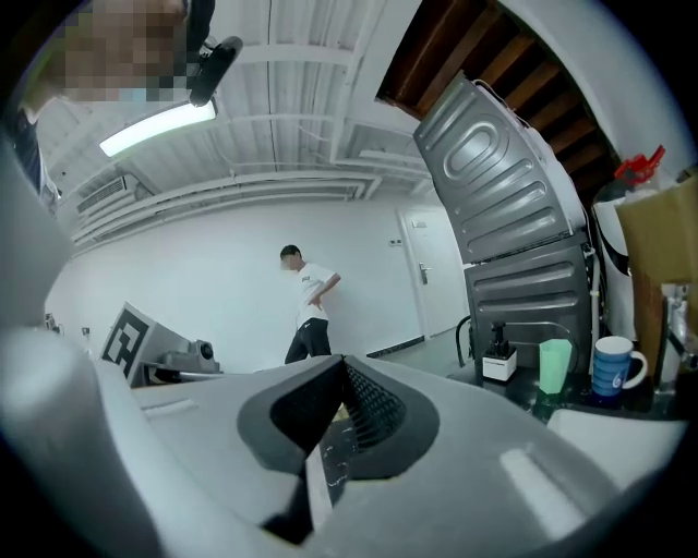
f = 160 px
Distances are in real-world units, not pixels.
The Euclidean distance from the spot at (350, 217) to the spot at (493, 217) measures 1.85 m.
The Euclidean distance from the spot at (366, 231) to the spot at (360, 251) measures 0.31 m.
The Euclidean distance from the spot at (357, 263) to the spot at (200, 286) measures 1.94 m.
